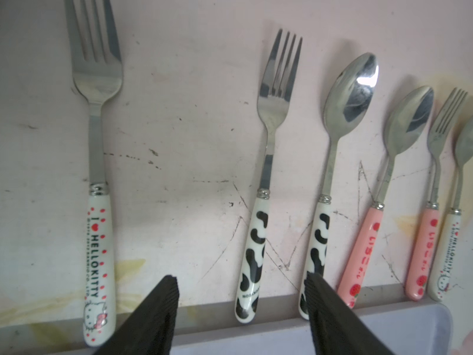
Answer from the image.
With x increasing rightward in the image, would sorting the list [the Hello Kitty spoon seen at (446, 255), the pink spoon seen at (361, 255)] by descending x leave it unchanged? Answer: yes
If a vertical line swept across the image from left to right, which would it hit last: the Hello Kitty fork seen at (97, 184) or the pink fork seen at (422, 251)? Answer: the pink fork
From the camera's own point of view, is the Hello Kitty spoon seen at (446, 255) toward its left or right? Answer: right
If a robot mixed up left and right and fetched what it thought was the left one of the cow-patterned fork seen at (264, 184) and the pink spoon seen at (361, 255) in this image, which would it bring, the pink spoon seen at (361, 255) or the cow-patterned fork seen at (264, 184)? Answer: the pink spoon
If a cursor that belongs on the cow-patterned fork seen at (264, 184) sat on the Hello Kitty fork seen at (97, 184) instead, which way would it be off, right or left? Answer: left
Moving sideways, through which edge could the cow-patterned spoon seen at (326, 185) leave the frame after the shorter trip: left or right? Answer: right
